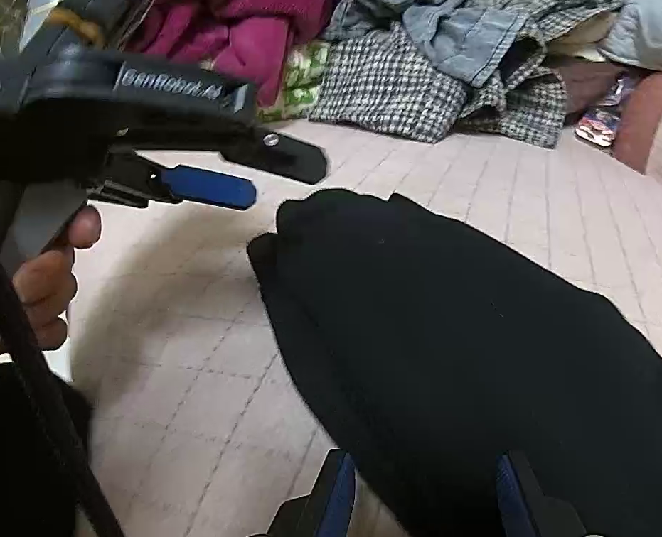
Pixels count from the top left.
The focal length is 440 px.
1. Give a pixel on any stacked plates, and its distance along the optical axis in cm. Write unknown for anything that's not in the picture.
unknown
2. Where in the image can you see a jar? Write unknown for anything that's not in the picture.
unknown
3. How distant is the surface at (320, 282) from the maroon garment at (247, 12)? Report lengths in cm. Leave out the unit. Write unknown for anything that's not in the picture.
46.0
